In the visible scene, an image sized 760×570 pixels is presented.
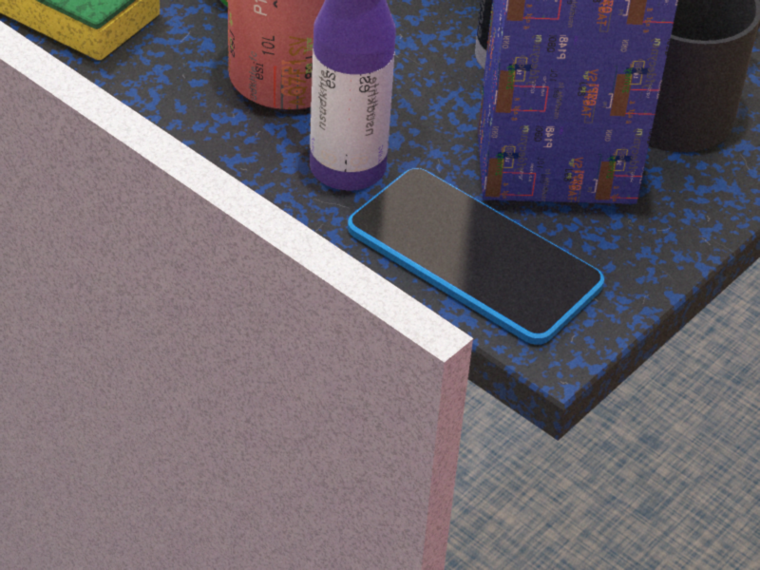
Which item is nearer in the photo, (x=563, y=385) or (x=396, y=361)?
(x=396, y=361)

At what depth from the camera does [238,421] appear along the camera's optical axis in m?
0.99

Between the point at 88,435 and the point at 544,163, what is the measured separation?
32.1cm

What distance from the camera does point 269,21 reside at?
3.669ft

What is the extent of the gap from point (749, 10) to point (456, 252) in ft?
0.80

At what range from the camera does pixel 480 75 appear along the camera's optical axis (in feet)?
3.96

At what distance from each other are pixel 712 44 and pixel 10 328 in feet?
1.49

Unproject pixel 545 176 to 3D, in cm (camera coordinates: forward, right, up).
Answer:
(111.1, 9.8, 6.5)

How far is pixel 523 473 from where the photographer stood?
2.17 meters

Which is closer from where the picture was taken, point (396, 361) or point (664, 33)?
point (396, 361)

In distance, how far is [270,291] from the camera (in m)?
0.90

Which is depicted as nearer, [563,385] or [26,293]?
[563,385]

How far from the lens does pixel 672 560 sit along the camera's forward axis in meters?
2.09

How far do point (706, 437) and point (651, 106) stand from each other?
3.945 ft

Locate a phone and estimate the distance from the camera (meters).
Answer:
(477, 255), 1.080 meters

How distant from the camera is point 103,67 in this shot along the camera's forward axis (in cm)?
119.4

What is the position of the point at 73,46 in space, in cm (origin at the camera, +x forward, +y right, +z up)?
(120.1, -19.7, 15.3)

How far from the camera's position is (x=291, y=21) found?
1.12m
